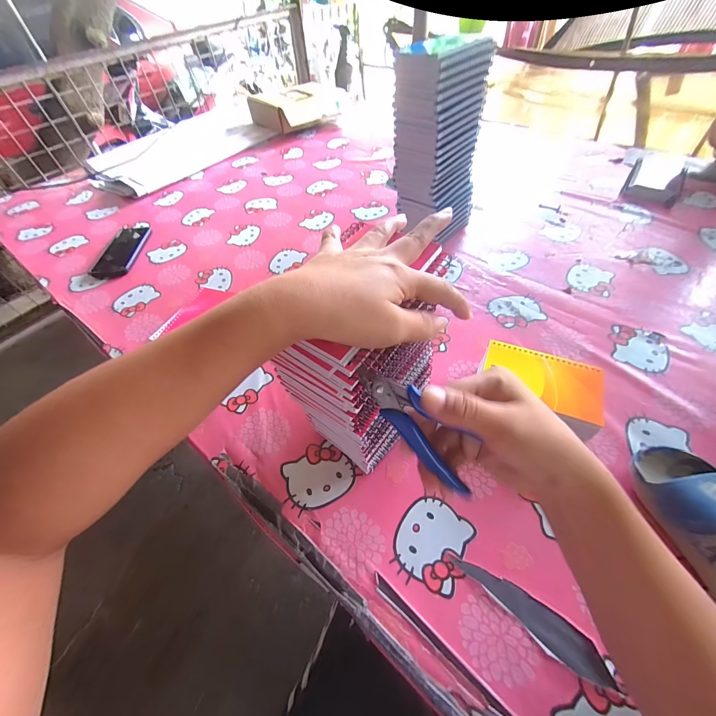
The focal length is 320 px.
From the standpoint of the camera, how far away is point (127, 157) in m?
0.969

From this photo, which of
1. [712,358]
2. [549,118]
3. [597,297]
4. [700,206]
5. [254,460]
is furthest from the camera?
[549,118]

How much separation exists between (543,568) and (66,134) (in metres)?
1.587

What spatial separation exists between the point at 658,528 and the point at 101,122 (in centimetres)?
168.6

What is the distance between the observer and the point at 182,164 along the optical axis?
96.0cm

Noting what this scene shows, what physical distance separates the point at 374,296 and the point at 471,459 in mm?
151

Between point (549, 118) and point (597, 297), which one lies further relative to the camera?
point (549, 118)

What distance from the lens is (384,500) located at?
35.9cm

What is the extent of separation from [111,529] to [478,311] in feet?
4.607

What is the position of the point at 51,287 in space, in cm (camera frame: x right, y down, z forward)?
(-60.6, -13.9, 63.2)

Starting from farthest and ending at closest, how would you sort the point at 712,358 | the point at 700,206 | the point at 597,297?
the point at 700,206, the point at 597,297, the point at 712,358

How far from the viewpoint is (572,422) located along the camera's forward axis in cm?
35.3

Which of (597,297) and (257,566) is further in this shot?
(257,566)

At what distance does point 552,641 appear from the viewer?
0.280 meters

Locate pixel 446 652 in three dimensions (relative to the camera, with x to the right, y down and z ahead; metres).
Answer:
(0.077, 0.256, 0.277)

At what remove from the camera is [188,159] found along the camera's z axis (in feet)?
3.220

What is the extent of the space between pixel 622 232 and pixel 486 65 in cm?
41.7

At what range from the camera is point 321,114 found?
1.065 meters

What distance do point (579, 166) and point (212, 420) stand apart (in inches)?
40.69

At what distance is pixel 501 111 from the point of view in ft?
4.979

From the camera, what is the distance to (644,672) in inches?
8.03

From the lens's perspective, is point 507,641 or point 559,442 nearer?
point 559,442

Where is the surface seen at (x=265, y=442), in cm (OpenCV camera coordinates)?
(-11.9, 10.9, 41.0)
